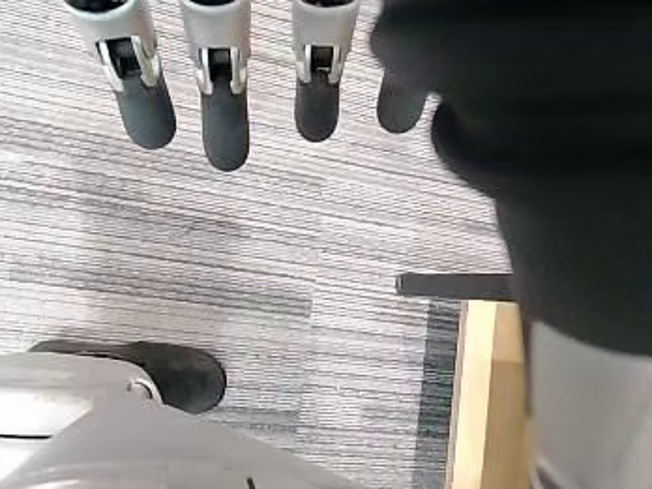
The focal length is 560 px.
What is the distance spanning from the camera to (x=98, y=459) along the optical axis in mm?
109

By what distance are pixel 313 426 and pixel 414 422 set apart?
110 millimetres

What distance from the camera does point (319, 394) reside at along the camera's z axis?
1.849 ft

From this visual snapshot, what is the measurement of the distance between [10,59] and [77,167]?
111 mm

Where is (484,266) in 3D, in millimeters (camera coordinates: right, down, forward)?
(169, 24, 632)

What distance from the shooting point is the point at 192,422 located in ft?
0.49

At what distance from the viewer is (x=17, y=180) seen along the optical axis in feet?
1.57

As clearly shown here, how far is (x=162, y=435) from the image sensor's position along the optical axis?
127mm

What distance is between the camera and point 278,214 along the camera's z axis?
21.85 inches

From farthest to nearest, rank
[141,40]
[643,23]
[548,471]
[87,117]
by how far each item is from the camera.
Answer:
[87,117] > [141,40] > [548,471] > [643,23]

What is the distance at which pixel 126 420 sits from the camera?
141mm

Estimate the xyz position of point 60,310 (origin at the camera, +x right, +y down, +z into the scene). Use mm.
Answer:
(-240, 59, 489)

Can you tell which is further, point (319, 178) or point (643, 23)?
point (319, 178)

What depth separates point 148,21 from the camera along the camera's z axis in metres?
0.13

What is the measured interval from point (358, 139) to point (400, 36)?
53.6 cm

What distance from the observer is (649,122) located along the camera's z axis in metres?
0.05

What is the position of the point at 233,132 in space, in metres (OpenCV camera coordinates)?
(-0.029, -0.035, 0.172)

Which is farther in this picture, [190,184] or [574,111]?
[190,184]

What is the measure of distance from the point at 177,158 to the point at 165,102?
0.38 metres

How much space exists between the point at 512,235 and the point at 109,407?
14.2 cm

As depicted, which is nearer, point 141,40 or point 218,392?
point 141,40

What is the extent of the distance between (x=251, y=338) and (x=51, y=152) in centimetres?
25.3

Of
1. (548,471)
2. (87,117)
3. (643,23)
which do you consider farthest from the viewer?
(87,117)
